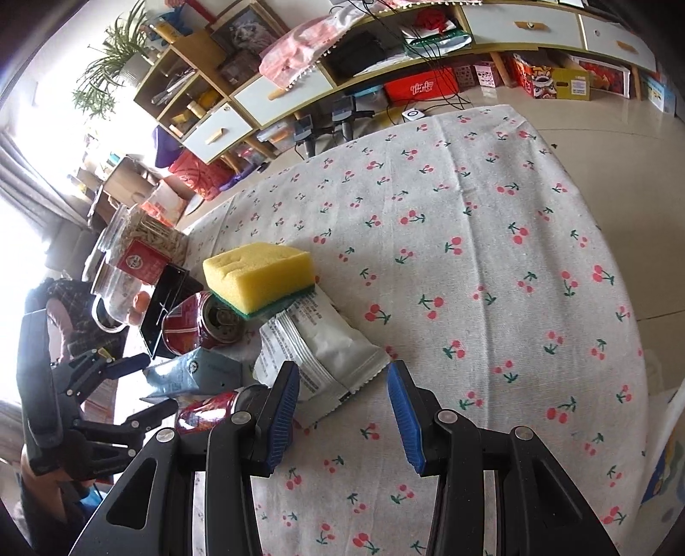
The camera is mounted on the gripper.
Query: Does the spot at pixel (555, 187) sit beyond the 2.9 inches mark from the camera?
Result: Yes
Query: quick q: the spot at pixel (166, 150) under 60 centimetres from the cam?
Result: No
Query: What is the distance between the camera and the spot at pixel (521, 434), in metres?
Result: 0.063 metres
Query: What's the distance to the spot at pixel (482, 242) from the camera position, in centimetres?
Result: 15.0 centimetres
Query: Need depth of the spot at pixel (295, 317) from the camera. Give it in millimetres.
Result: 177 millimetres
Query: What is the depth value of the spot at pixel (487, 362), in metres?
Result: 0.124 metres
